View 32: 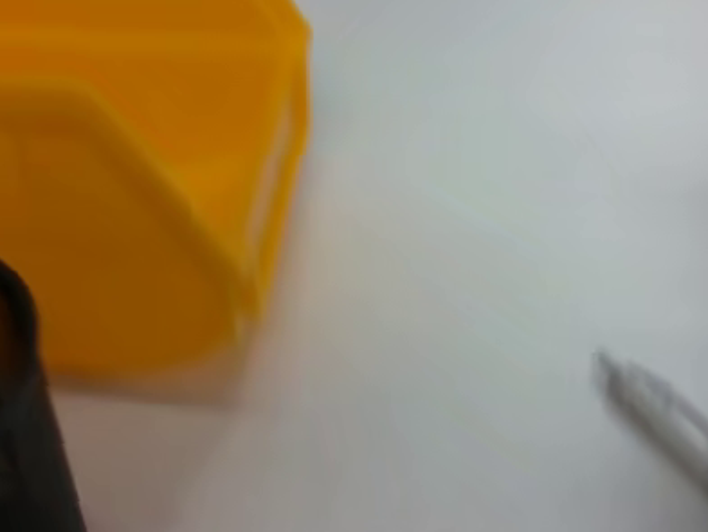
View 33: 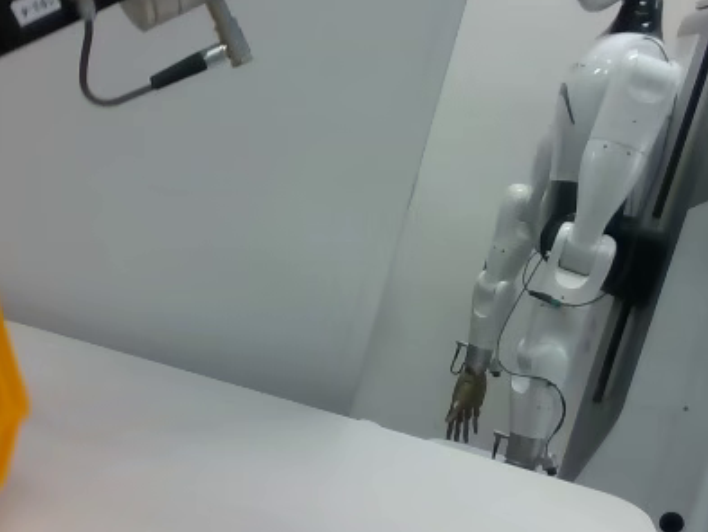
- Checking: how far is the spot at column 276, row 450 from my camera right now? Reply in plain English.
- Roughly 71.4cm.
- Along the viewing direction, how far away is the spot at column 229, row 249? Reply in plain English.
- Estimated at 85.3cm.
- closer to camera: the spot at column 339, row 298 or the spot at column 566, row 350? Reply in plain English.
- The spot at column 339, row 298 is closest.
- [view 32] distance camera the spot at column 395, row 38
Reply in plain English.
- 53.1cm or so.
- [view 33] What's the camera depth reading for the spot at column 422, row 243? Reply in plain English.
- It's about 260.3cm away.
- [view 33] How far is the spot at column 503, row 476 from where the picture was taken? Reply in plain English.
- Its depth is about 78.2cm.
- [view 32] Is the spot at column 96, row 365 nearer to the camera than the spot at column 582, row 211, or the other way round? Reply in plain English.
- The spot at column 96, row 365, I think.
